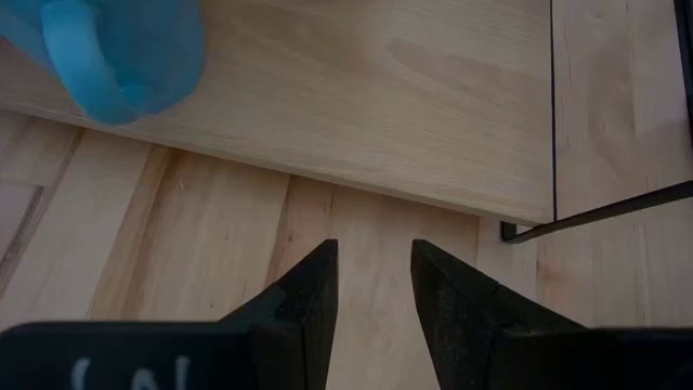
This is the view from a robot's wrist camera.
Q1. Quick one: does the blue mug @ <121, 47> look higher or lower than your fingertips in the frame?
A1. In the frame, the blue mug @ <121, 47> appears higher than the fingertips.

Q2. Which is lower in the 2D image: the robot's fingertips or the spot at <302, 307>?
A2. In the 2D image, the spot at <302, 307> appears lower than the robot's fingertips.

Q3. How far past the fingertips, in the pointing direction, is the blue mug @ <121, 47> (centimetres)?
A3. Roughly 5.2 cm.

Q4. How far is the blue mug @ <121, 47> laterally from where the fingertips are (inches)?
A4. I'd say 3.9 in to the left.

